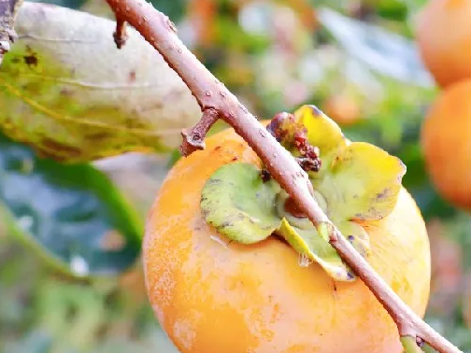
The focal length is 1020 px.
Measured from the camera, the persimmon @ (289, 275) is 24 cm away.
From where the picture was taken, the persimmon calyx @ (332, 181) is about 26 cm away.
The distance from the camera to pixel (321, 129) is 27 cm.
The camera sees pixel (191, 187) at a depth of 25 cm.
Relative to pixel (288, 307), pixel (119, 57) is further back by 4 cm.
